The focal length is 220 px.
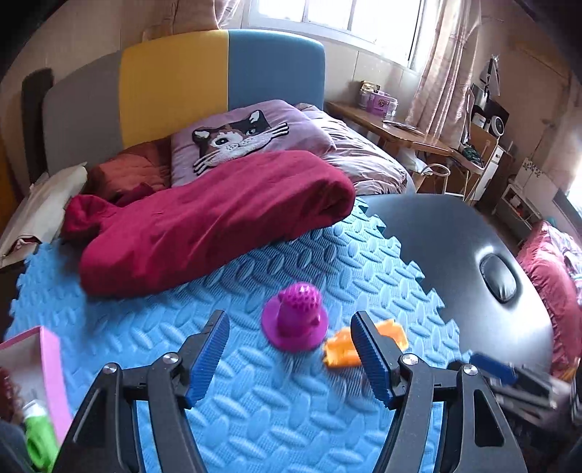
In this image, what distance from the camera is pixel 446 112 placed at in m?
0.99

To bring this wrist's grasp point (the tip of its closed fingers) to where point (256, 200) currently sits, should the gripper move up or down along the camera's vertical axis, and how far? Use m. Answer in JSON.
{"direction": "up", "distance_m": 0.085}

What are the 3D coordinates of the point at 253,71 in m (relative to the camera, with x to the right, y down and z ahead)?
(-0.120, -0.612, 0.556)

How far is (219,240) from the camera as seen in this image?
19.4cm

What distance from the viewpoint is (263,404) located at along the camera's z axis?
5.36 inches

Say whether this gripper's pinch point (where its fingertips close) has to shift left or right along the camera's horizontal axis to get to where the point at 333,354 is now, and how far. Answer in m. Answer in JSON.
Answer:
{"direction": "right", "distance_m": 0.035}

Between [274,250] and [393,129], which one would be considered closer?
[274,250]

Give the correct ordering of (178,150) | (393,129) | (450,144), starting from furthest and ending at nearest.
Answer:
1. (450,144)
2. (393,129)
3. (178,150)

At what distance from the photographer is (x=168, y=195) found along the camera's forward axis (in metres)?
0.26

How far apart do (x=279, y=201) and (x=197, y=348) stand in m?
0.15

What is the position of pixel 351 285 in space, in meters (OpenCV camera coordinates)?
(0.063, 0.032, 0.221)

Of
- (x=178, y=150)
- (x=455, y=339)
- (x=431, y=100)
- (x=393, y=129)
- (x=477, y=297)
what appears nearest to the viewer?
(x=455, y=339)

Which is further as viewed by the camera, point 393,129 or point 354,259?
point 393,129

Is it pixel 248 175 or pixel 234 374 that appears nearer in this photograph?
pixel 234 374

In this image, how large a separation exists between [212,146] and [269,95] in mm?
341

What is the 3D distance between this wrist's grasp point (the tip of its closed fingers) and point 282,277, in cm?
8.6

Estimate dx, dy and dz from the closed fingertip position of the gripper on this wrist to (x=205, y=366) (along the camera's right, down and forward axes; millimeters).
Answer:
(-34, 11, -51)

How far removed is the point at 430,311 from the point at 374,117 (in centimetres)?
100.5

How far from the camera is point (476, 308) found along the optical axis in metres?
0.23

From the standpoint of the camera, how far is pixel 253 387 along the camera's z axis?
0.473 feet

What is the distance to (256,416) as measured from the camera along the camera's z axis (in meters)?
0.13

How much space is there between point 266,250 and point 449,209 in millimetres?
456

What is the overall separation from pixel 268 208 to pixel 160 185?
0.39 meters

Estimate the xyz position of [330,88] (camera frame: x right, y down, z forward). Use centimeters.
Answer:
(21.7, -87.3, 93.0)

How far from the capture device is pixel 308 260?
0.23m

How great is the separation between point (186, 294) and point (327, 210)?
163 mm

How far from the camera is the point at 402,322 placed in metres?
0.20
